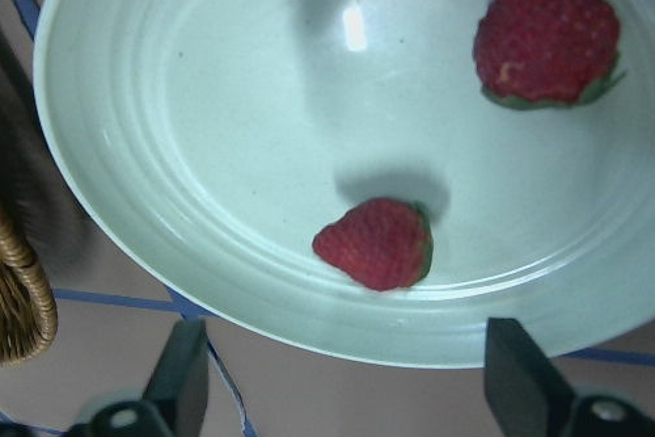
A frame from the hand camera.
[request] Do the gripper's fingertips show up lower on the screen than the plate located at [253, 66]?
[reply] Yes.
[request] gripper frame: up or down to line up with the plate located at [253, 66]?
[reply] You'd move up.
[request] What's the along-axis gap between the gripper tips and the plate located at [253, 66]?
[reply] 1.0 in in the pointing direction.
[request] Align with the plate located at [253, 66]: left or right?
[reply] Left.
